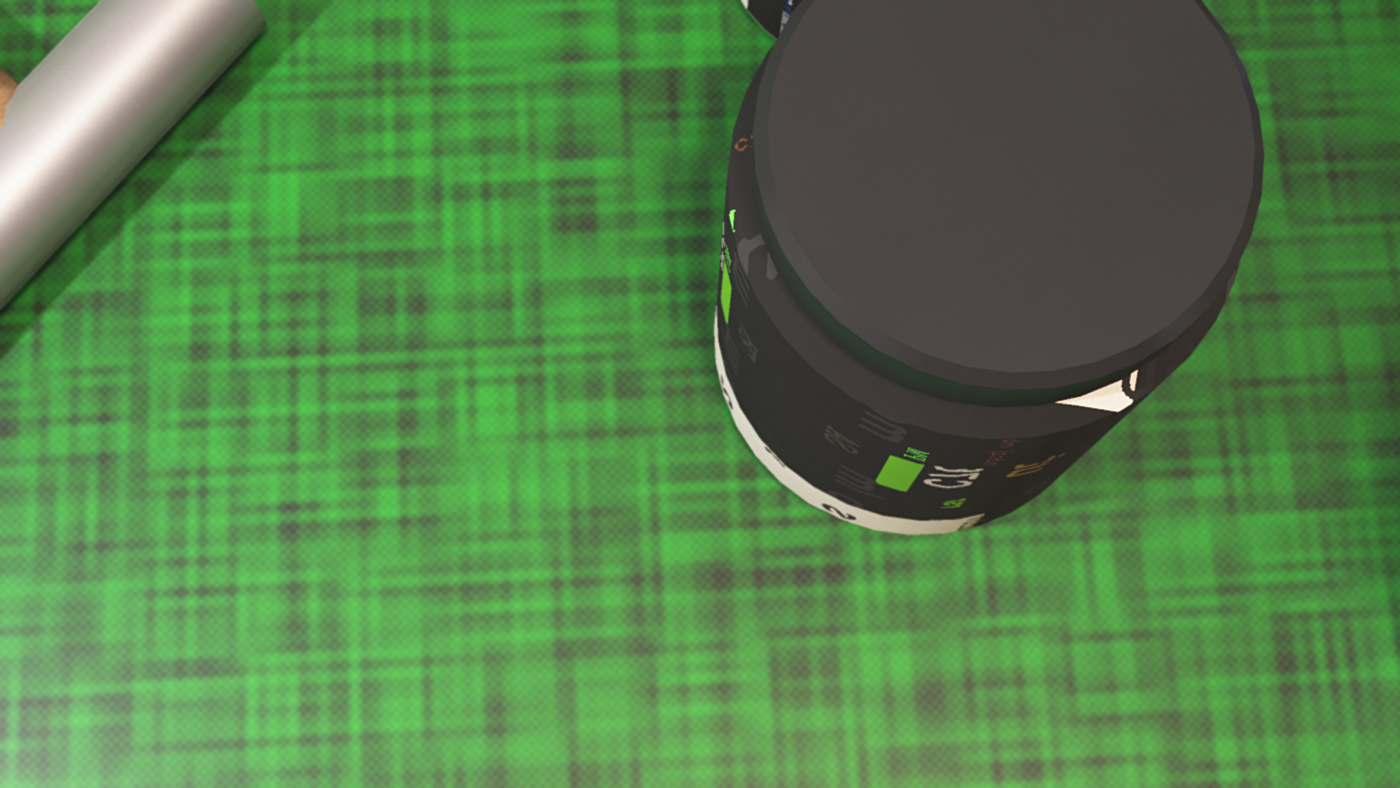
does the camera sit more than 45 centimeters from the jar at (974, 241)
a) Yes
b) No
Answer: b
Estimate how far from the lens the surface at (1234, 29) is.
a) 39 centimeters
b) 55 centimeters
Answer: a
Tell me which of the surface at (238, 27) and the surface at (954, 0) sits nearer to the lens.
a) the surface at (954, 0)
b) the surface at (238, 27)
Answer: a
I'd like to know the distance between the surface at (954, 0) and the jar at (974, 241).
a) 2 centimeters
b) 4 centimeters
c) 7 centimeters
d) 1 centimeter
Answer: b
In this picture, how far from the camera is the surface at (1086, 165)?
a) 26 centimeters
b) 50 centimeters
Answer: a
